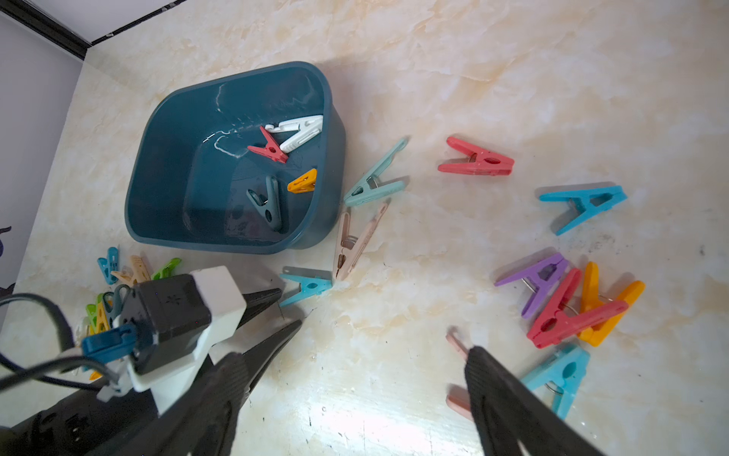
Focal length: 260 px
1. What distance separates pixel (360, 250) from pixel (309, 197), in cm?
8.1 centimeters
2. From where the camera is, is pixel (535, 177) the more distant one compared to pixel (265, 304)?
No
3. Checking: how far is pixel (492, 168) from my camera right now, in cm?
21.2 centimeters
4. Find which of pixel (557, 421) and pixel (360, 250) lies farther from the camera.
Pixel (360, 250)
